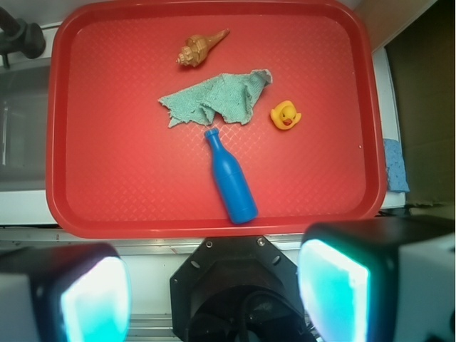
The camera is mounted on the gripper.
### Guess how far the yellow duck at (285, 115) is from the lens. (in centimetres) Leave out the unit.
26

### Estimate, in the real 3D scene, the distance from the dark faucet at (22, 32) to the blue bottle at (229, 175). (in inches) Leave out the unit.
13

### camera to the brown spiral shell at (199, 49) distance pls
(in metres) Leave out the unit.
0.26

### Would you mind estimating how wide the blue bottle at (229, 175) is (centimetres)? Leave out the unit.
3

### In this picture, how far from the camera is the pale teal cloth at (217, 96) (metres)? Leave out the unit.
0.27

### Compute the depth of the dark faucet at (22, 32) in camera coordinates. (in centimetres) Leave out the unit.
27

